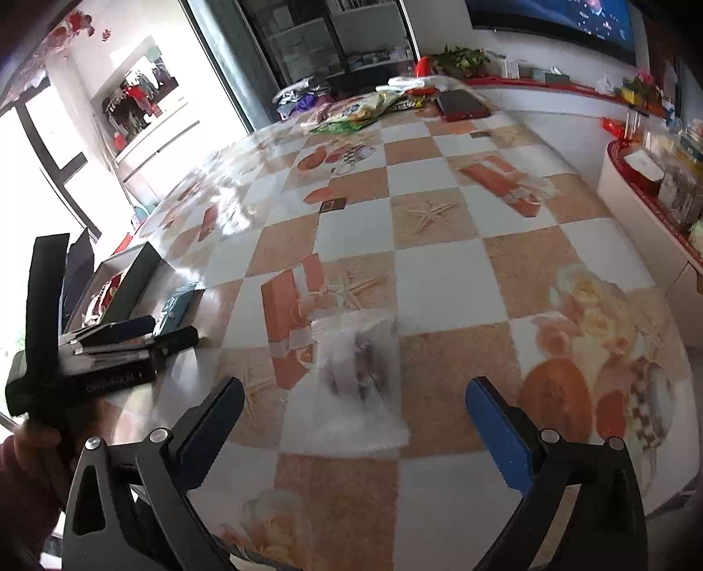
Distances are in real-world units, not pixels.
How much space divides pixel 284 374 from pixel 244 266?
119 millimetres

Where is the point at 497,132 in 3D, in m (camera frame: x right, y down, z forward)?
(0.171, -0.200, 0.244)

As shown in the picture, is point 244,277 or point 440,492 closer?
point 440,492

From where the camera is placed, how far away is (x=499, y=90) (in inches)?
54.05

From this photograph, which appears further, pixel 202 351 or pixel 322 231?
pixel 322 231

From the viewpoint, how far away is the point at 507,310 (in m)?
0.131

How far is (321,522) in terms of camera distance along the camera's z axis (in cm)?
9.4

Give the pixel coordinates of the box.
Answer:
(136, 281)

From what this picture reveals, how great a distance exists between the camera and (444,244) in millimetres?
171

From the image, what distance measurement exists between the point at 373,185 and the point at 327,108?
0.369 meters

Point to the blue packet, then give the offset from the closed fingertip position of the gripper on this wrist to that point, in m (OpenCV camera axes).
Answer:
(176, 308), offset (-0.161, -0.030, 0.077)

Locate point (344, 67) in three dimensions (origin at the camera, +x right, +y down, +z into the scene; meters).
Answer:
(-0.070, -1.651, 1.395)

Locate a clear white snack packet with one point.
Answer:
(358, 378)

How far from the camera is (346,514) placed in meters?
0.094

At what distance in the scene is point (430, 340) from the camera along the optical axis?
137mm

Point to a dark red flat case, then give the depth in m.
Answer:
(462, 106), 0.306 m

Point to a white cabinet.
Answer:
(637, 211)

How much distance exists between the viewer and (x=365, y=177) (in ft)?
0.827

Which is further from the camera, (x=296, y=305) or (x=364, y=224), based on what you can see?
(x=364, y=224)

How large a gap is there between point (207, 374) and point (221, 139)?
185.2cm

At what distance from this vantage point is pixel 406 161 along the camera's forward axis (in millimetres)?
250

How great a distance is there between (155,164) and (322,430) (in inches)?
96.88
